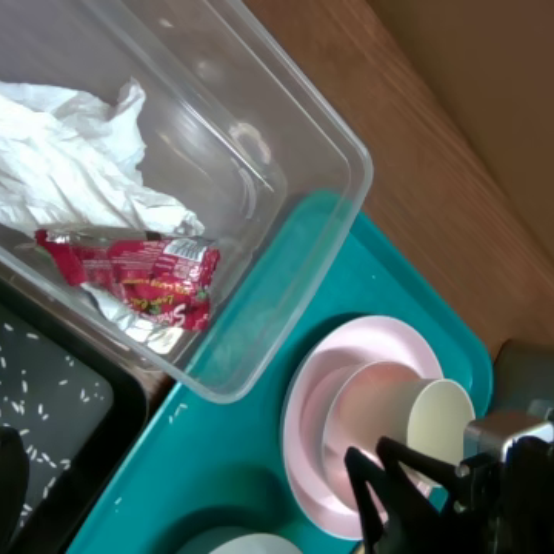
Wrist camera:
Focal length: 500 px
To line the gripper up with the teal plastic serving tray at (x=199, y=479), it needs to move 4.9 cm left.
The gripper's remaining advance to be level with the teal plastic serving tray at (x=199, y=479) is 19.0 cm.
